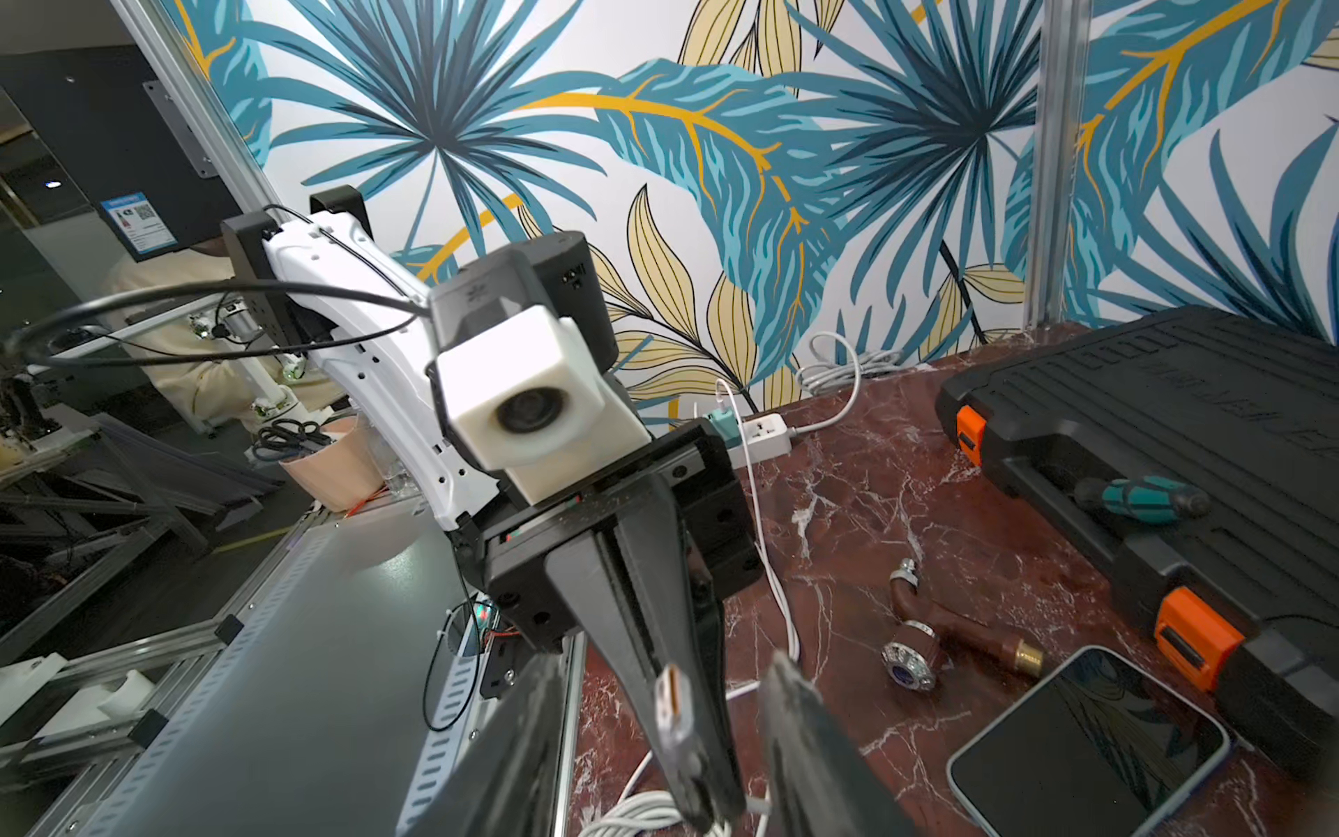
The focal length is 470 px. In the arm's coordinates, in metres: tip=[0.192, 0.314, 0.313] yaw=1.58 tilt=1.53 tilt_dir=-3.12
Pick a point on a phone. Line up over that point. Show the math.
Phone: at (1104, 748)
Going straight down, the gripper lands at: (698, 774)
Error right in the picture ~ 0.208 m
Error up in the picture ~ 0.105 m
Picture right, in the arm's axes = (cos(yaw), sin(yaw)) = (cos(1.58), sin(1.58)) = (-0.009, 1.000)
Picture up, in the arm's axes = (-sin(yaw), cos(yaw)) = (-1.000, -0.009)
Move = error right * picture right + error up * picture up = 0.208 * (-0.009, 1.000) + 0.105 * (-1.000, -0.009) = (-0.107, 0.207) m
Goal = tip + move = (0.192, 0.314) + (-0.107, 0.207) = (0.085, 0.521) m
Length of the move = sqrt((-0.107)**2 + 0.207**2) = 0.233 m
Already lined up (within 0.02 m)? 0.233 >= 0.02, so no
